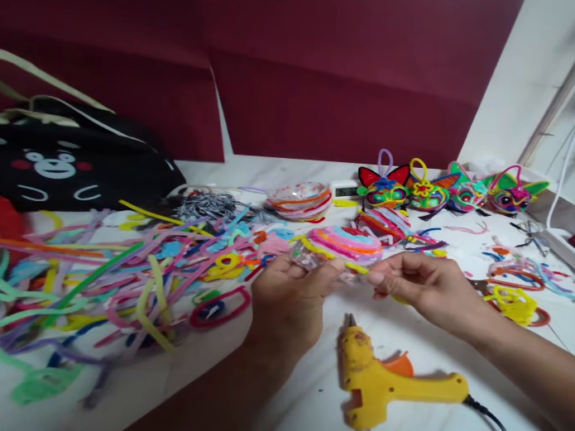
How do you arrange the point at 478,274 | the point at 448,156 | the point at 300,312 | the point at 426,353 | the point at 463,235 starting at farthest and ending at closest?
the point at 448,156
the point at 463,235
the point at 478,274
the point at 426,353
the point at 300,312

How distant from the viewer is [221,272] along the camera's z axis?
1.232 ft

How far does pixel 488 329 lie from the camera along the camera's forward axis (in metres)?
0.149

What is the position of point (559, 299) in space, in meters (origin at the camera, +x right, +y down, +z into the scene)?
(0.371, 0.159, 0.250)

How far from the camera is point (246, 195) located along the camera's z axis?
2.119 ft

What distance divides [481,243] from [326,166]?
0.402 meters

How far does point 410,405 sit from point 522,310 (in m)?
0.186

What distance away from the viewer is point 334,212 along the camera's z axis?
0.545 m

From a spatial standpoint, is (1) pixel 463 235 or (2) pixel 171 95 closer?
(1) pixel 463 235

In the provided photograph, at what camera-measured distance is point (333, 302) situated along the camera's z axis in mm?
331

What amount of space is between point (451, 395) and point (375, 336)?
0.102 m

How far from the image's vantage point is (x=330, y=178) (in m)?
0.594

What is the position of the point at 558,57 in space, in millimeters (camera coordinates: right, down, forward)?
(498, -411, 363)

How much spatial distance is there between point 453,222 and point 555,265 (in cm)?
21.1

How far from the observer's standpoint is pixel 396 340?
259 millimetres

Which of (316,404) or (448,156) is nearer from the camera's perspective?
(316,404)

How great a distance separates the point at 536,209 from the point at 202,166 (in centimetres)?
75.8

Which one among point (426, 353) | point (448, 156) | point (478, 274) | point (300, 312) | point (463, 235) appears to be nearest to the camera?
point (300, 312)

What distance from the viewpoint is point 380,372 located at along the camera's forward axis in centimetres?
21.6

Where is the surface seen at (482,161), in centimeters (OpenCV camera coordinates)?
(45.5, -18.2, 51.6)

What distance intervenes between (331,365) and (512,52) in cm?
73.1

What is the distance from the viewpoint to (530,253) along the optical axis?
1.119ft

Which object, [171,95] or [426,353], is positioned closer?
[426,353]
